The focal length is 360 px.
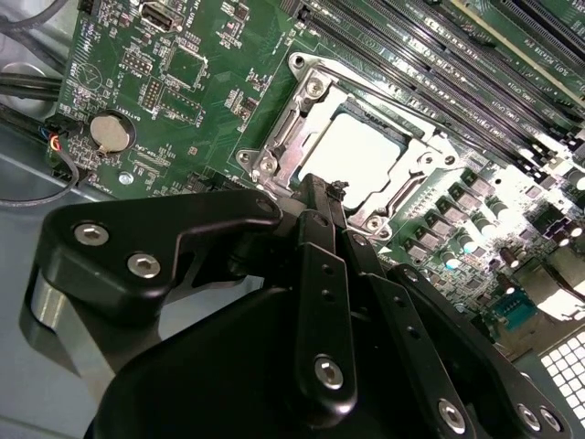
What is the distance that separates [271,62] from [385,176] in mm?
81

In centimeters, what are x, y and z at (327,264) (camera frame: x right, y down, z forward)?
(1.0, 1.2, 9.5)

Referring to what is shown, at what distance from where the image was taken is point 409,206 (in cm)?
20.7

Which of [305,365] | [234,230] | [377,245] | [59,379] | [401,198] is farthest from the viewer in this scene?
[377,245]

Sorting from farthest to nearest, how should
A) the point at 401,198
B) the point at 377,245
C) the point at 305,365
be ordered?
1. the point at 377,245
2. the point at 401,198
3. the point at 305,365

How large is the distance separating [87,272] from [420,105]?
0.163m

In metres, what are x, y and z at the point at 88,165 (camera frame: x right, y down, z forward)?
(-0.114, -0.029, 0.201)

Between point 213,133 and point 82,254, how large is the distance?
132 millimetres

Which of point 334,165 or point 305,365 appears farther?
point 334,165

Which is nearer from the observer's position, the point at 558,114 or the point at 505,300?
the point at 558,114

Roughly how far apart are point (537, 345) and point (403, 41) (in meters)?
0.198

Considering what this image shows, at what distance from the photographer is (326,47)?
0.541ft

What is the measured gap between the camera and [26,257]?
15.8 centimetres

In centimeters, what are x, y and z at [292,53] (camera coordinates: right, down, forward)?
(0.0, -7.6, 16.7)

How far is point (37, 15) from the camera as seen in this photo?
0.176 m

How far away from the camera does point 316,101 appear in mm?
174

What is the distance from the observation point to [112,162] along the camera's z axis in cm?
20.0

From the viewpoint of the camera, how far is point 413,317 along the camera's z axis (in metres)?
0.089

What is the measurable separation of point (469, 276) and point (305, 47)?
0.174 meters

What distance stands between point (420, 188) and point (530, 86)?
69mm

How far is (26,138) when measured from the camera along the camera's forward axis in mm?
209

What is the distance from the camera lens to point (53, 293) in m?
0.070

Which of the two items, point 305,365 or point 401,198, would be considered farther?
point 401,198
